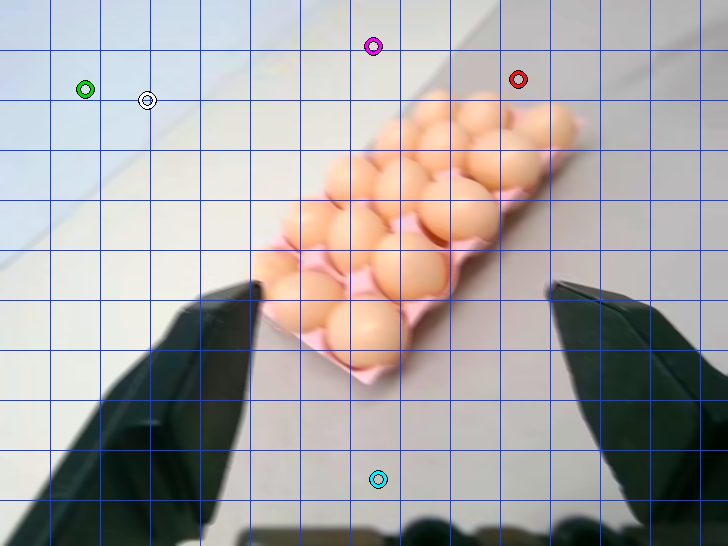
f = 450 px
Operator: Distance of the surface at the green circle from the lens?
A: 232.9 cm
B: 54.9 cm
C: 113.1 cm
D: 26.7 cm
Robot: B
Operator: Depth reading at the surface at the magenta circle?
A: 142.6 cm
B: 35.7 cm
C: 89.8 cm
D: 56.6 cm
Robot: D
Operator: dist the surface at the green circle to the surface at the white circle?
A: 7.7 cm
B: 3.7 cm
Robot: A
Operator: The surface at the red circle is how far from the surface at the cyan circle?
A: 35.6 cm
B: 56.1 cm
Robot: A
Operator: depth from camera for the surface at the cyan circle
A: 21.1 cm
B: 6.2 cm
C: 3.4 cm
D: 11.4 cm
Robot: A
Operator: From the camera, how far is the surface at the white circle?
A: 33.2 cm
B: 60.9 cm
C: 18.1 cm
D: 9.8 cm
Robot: B
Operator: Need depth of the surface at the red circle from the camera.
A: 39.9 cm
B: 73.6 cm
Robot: A
